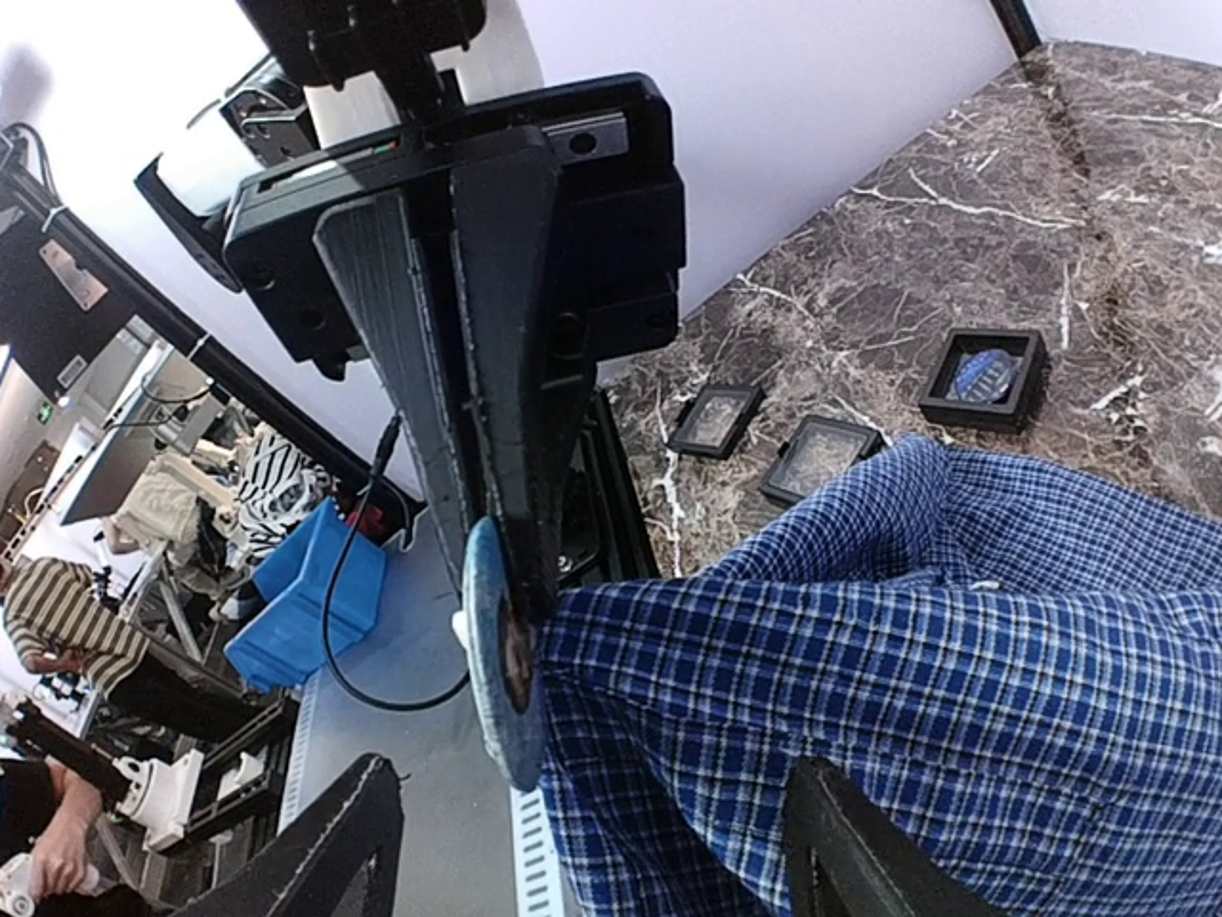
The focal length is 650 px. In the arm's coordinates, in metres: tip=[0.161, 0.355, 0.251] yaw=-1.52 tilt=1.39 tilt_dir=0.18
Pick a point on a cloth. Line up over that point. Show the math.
Cloth: at (1028, 721)
Where the gripper would land: (596, 791)
Gap right in the picture: about 0.066 m
Gap up in the picture: about 0.016 m
Picture right, in the arm's axes = (cos(yaw), sin(yaw)) = (cos(-1.52), sin(-1.52)) = (0.051, -0.999)
Picture up, in the arm's axes = (-sin(yaw), cos(yaw)) = (0.999, 0.051)
Move = gap right * picture right + gap up * picture up = 0.066 * (0.051, -0.999) + 0.016 * (0.999, 0.051) = (0.019, -0.065) m
New position = tip + move = (0.161, 0.355) + (0.019, -0.065) = (0.180, 0.290) m
Distance to move = sqrt(0.019^2 + (-0.065)^2) = 0.068 m
Lined up to begin with (within 0.02 m)? 0.068 >= 0.02, so no
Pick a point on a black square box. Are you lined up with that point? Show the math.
Black square box: at (1003, 415)
Where the gripper would land: (596, 791)
Gap right in the picture: about 0.138 m
Gap up in the picture: about 0.231 m
Picture right, in the arm's axes = (cos(yaw), sin(yaw)) = (cos(-1.52), sin(-1.52)) = (0.051, -0.999)
Picture up, in the arm's axes = (-sin(yaw), cos(yaw)) = (0.999, 0.051)
Move = gap right * picture right + gap up * picture up = 0.138 * (0.051, -0.999) + 0.231 * (0.999, 0.051) = (0.238, -0.126) m
New position = tip + move = (0.161, 0.355) + (0.238, -0.126) = (0.399, 0.229) m
Distance to move = sqrt(0.238^2 + (-0.126)^2) = 0.269 m
Lined up (within 0.02 m)? 0.269 >= 0.02, so no
